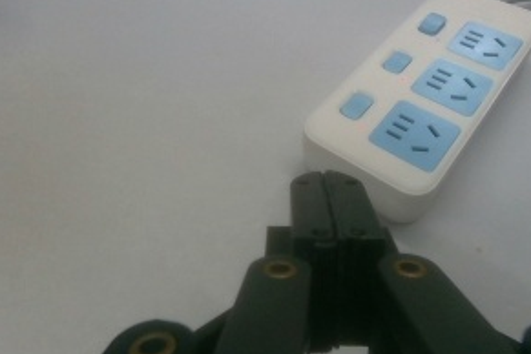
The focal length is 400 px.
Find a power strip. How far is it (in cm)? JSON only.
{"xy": [391, 126], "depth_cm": 19.3}
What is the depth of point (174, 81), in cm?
26.0
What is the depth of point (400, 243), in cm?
19.1
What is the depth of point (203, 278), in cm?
18.4
